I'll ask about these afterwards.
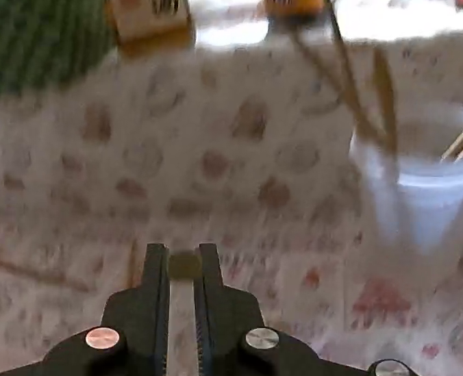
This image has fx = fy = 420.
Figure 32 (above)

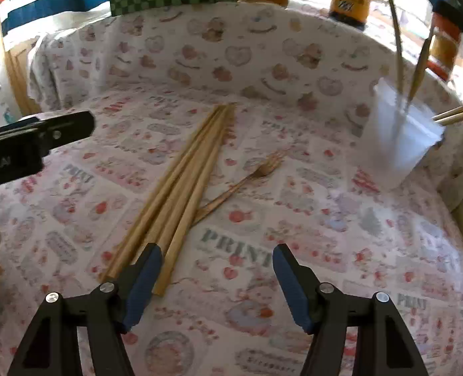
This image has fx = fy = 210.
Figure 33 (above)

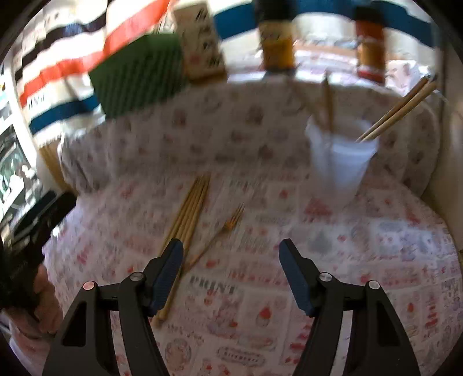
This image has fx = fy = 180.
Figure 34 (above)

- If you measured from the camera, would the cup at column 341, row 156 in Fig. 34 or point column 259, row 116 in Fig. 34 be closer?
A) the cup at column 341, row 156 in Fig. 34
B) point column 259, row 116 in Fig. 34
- A
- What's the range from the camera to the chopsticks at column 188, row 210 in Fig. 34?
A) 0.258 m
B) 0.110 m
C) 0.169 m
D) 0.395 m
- A
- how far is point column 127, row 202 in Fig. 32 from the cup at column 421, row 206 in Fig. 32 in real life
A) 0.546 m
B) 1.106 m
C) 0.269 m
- C
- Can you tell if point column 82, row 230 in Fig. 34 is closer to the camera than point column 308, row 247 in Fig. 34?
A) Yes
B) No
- B
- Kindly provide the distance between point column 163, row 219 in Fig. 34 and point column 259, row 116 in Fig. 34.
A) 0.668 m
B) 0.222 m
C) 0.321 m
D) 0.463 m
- B
